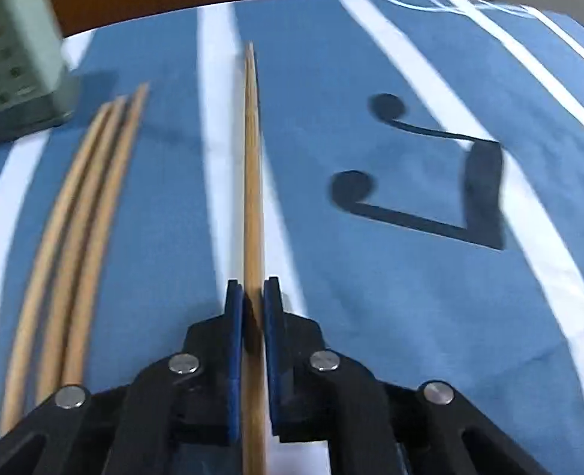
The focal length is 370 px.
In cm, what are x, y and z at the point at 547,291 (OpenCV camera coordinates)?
(11.2, 2.6, 13.2)

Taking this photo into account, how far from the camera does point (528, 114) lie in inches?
7.87

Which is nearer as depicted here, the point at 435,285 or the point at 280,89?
the point at 435,285

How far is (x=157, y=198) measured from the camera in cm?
15.9

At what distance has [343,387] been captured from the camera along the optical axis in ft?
0.244

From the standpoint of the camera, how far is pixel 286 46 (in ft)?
0.775

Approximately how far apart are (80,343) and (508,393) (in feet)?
0.520

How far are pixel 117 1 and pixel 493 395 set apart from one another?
1408 millimetres

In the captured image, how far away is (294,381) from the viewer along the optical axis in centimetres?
8.0

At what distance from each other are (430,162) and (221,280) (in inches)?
4.53

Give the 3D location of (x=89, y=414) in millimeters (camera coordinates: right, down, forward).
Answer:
(-40, 38, 62)

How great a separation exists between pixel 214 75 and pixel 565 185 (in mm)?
225

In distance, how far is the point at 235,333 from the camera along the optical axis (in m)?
0.094

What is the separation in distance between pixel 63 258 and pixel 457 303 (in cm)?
16.1

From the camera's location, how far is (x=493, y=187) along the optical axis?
163mm

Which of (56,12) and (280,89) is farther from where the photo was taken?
(56,12)

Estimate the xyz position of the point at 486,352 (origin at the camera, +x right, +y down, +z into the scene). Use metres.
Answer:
(0.073, 0.044, 0.120)

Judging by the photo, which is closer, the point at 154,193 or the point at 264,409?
the point at 264,409

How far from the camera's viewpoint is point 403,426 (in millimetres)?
71

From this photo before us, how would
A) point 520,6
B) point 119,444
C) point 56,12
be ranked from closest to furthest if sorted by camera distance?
point 119,444 → point 520,6 → point 56,12

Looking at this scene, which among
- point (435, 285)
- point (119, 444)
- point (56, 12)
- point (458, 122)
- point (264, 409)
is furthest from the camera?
point (56, 12)

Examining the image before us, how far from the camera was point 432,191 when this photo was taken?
0.161 m

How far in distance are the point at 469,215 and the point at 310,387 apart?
0.376 ft
